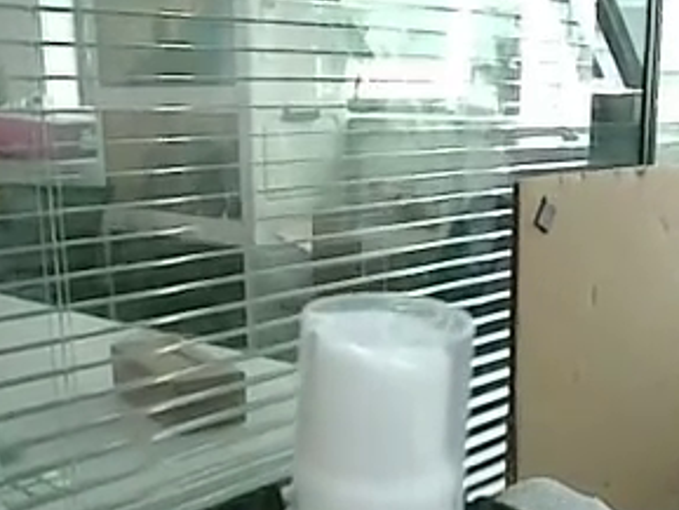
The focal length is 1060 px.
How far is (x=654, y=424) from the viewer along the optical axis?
1.220 metres

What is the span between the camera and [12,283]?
27.80 inches

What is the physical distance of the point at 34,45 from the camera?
0.703m

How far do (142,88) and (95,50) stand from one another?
0.137 feet

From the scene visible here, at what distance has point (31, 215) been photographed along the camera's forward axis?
0.711m

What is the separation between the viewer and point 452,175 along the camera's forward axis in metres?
0.995

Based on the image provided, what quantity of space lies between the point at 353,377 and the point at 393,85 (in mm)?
826

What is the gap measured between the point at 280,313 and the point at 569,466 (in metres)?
0.433

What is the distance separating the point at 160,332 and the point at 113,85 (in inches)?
6.97

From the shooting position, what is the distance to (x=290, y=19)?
0.842 m

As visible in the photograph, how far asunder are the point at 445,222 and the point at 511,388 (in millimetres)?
199

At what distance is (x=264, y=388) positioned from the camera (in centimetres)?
86.5

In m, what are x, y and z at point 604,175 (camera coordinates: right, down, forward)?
(0.275, -0.083, 1.091)

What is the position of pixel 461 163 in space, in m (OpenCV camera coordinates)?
(0.115, -0.086, 1.001)

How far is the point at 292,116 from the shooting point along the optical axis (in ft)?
2.799

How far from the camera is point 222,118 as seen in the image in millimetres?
807

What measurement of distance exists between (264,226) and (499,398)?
35.8cm

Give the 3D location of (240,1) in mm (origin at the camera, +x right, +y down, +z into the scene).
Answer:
(-71, -185, 808)
